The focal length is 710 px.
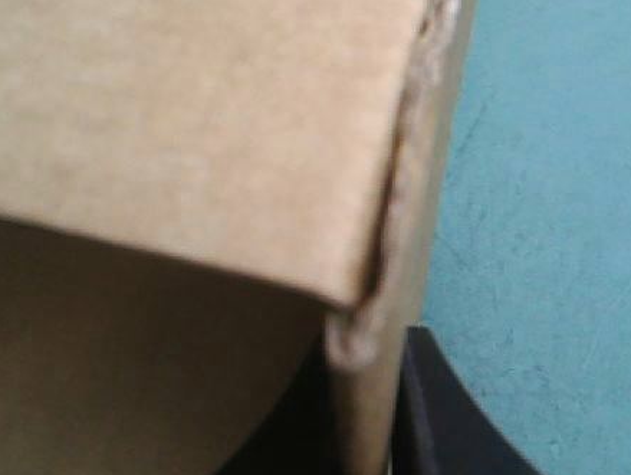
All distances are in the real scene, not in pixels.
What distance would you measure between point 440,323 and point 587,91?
0.116m

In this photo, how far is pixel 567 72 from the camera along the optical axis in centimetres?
28.9

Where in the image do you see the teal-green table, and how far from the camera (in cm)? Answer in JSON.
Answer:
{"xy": [624, 170], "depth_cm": 27.4}

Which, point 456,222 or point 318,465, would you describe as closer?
point 318,465

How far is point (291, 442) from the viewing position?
0.280 ft

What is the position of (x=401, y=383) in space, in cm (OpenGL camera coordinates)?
(1.2, -2.0, -10.0)

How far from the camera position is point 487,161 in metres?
0.279

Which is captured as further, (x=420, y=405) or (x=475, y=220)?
(x=475, y=220)

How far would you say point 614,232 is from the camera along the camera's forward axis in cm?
26.6

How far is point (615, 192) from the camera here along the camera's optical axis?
0.890 feet

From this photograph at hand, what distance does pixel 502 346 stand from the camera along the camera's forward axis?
256 millimetres

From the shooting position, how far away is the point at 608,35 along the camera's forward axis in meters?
0.294

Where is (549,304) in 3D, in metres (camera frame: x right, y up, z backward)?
(0.086, -0.025, -0.259)

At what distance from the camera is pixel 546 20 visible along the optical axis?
0.298 m

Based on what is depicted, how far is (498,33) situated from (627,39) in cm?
5.5

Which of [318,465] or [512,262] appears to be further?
[512,262]

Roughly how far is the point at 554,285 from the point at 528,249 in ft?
0.053
